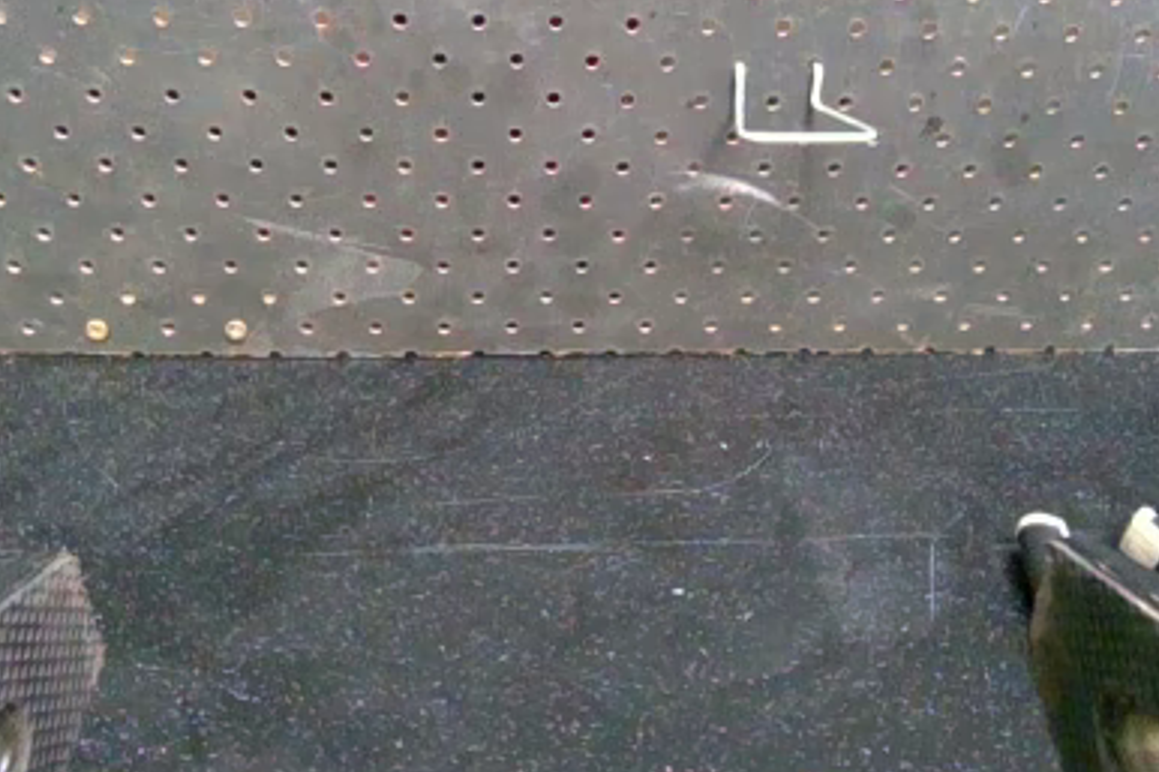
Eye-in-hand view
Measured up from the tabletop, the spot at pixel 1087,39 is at thirteen centimetres.
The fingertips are fifteen centimetres off the tabletop.
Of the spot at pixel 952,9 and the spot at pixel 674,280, the spot at pixel 952,9 is higher.
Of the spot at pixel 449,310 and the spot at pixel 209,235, the spot at pixel 449,310 is lower.
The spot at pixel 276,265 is four centimetres above the tabletop.
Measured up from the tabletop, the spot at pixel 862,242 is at five centimetres.
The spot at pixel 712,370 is zero centimetres above the tabletop.
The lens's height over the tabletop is twenty-three centimetres.
